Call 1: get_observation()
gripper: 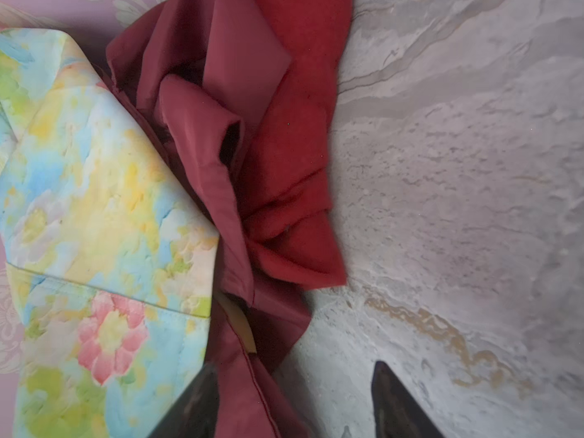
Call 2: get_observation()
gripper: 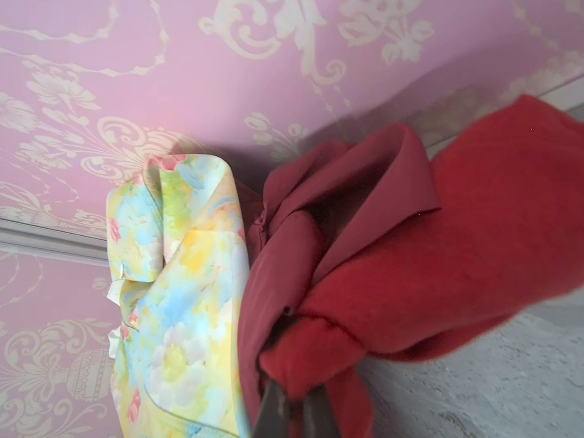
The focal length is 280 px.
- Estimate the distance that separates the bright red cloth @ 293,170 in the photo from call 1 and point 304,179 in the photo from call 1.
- 0.8 cm
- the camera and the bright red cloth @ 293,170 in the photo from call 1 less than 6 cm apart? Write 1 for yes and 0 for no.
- 0
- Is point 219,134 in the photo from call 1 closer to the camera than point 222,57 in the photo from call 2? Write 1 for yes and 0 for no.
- 1
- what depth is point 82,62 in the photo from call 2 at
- 20.7 cm
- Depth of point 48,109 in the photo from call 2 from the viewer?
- 24.7 cm
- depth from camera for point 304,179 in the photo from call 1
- 15.7 cm
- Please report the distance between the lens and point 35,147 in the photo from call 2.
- 29.5 cm
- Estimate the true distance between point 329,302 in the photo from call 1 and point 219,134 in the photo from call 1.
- 10.9 cm
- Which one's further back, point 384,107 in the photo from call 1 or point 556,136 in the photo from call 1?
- point 384,107 in the photo from call 1
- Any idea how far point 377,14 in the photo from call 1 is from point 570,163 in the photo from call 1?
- 11.6 cm
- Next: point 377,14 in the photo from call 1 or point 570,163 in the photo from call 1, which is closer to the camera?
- point 570,163 in the photo from call 1
